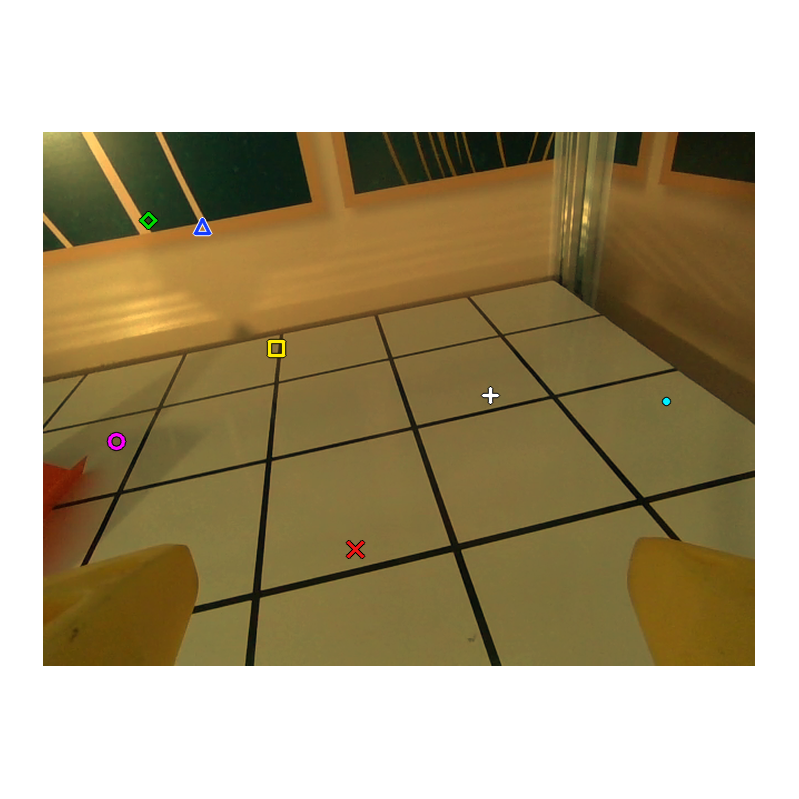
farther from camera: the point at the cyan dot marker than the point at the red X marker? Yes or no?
yes

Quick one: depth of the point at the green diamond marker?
413 millimeters

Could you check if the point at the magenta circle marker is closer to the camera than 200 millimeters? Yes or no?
no

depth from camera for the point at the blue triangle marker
423 millimeters

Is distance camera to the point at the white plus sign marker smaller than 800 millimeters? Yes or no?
yes

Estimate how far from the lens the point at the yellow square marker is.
431 millimeters

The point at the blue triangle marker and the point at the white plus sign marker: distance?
323 millimeters

